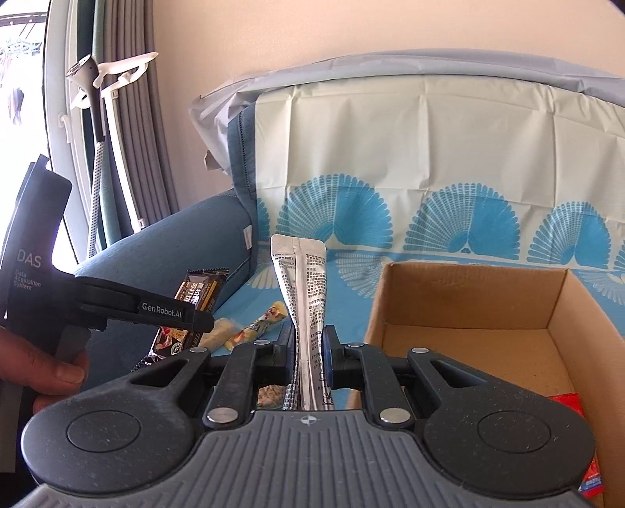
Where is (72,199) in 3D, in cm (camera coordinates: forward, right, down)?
(78.9, -87.0, -23.0)

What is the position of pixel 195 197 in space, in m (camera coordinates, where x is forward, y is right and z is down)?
(0.999, -0.422, -0.239)

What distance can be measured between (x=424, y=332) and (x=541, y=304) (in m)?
0.186

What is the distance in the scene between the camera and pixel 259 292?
1.917ft

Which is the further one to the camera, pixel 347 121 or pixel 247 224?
pixel 247 224

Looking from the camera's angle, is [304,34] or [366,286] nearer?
[366,286]

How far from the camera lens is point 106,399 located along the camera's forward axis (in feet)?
0.175

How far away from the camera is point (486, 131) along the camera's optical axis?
0.494 meters

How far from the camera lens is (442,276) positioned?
1.170ft

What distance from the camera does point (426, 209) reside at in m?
0.572

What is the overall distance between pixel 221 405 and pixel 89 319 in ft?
0.440

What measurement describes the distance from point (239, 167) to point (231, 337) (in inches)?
16.91

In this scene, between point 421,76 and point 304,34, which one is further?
point 304,34

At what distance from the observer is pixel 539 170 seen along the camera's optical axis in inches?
18.51

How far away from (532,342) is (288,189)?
560 millimetres

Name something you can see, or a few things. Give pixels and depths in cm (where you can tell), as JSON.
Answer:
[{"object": "silver sachet", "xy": [302, 281]}, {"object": "red packet", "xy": [566, 402]}, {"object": "plain tan cardboard box", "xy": [474, 301], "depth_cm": 35.6}]

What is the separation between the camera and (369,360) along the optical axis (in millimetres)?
86

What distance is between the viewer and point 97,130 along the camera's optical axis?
1.904 ft
